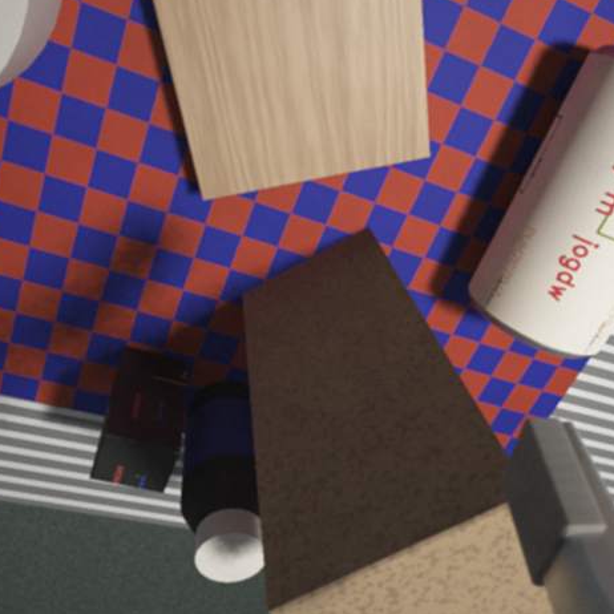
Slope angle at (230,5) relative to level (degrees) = 0
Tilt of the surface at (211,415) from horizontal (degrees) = 90
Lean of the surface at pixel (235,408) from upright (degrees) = 0
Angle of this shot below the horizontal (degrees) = 60
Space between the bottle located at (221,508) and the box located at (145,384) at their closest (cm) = 0.9
